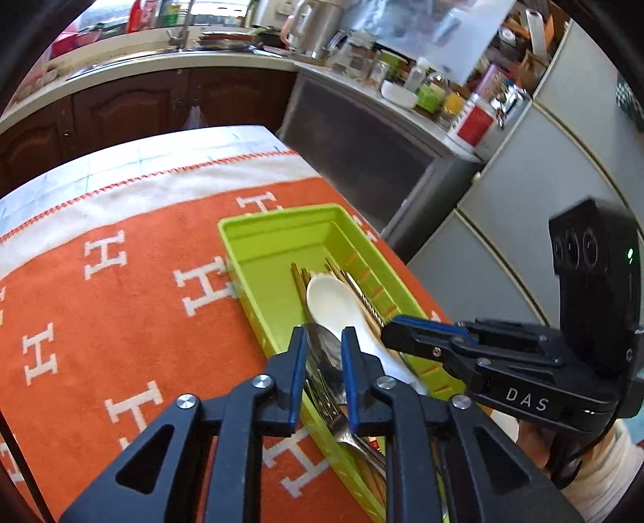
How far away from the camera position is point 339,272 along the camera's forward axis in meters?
0.23

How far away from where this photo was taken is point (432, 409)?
7.0 cm

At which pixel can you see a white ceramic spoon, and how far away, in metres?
[334, 297], 0.200 metres

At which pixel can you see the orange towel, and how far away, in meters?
(120, 302), 0.147 meters

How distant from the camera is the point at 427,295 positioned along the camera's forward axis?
0.27 metres

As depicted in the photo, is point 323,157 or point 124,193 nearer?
point 124,193

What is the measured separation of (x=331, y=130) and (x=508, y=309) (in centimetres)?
68.6

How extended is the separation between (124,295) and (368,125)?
2.103 feet

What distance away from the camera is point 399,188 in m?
0.57

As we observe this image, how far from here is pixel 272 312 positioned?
0.624ft

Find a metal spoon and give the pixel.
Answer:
(326, 350)

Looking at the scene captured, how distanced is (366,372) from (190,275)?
16.2 centimetres

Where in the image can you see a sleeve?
[596, 475]

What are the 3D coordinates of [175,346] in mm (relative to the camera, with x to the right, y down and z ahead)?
(-103, 52, 148)

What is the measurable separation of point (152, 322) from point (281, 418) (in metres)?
0.14

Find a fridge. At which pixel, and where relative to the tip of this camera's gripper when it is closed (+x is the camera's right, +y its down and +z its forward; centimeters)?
[523,181], offset (40.6, -22.0, 21.7)

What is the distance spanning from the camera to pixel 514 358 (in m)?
0.09

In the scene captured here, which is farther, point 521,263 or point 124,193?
point 521,263

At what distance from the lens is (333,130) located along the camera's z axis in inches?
25.54

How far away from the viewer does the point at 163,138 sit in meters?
0.30

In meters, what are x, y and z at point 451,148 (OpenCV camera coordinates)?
(0.281, -0.269, 0.430)

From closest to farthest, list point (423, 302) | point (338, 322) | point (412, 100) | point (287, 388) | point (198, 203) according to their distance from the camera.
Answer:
point (287, 388) < point (338, 322) < point (198, 203) < point (423, 302) < point (412, 100)

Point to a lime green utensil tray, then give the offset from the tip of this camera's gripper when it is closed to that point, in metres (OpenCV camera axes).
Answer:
[278, 217], offset (-0.034, -0.081, 0.067)
